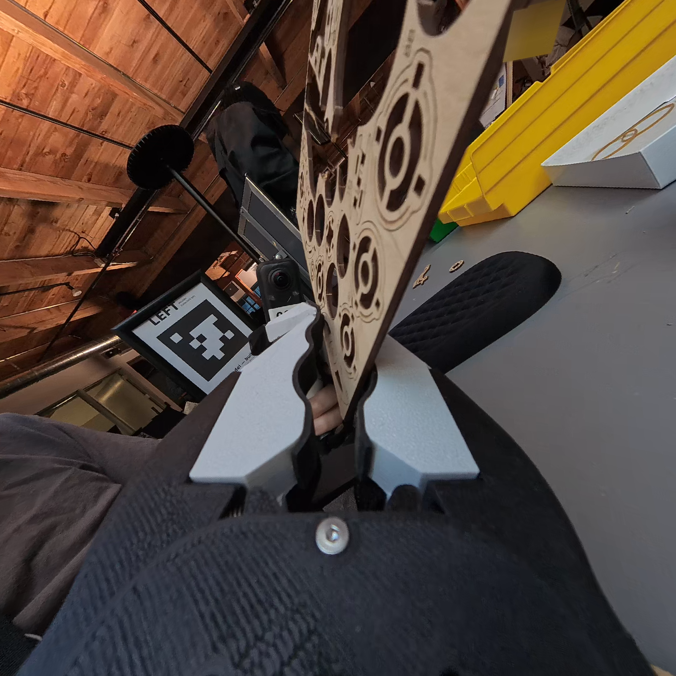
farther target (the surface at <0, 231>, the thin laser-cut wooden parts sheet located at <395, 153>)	The surface at <0, 231>
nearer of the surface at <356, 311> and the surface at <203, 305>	The surface at <356, 311>
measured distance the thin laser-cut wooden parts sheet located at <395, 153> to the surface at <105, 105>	420 centimetres
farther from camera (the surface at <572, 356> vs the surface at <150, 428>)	The surface at <150, 428>
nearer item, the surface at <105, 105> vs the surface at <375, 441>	The surface at <375, 441>
